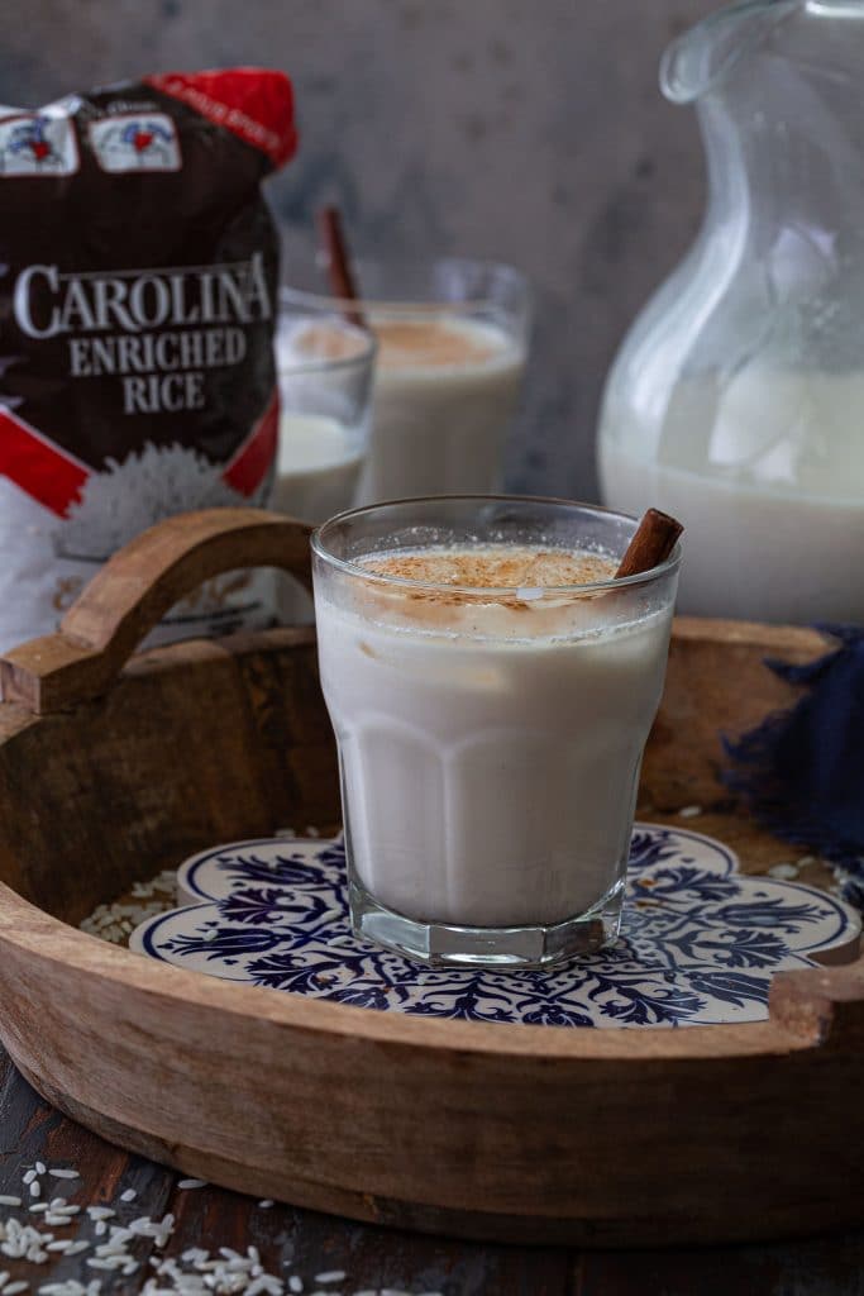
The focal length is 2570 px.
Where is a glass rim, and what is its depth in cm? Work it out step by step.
Position in the image: (486, 590)
Edge pixels: (310, 543), (681, 558)
Size in pixels = √((681 − 310)² + (558 − 543)²) = 371 px
Real size ≈ 8.5 cm
Distance from the camera = focal length × real size ÷ size in pixels = 2570 × 8.5 ÷ 371 = 58.9 cm
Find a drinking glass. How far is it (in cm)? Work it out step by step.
Position in the image: (487, 725)
Edge pixels: (476, 496), (499, 963)
Size in pixels = √((499 − 476)² + (963 − 496)²) = 468 px
Real size ≈ 10.9 cm
Distance from the camera = focal length × real size ÷ size in pixels = 2570 × 10.9 ÷ 468 = 59.9 cm
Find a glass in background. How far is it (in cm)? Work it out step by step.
Position in the image: (319, 428)
Edge pixels: (299, 623), (329, 314)
Size in pixels = √((329 − 299)² + (623 − 314)²) = 310 px
Real size ≈ 10.3 cm
Distance from the camera = focal length × real size ÷ size in pixels = 2570 × 10.3 ÷ 310 = 85.4 cm
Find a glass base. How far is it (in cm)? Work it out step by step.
Position in the image: (486, 937)
Edge pixels: (354, 929), (615, 937)
Size in pixels = √((615 − 354)² + (937 − 929)²) = 261 px
Real size ≈ 6.2 cm
Distance from the camera = focal length × real size ÷ size in pixels = 2570 × 6.2 ÷ 261 = 61.0 cm
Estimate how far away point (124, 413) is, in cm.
72.4
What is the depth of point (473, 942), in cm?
60.6
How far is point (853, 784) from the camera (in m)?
0.697
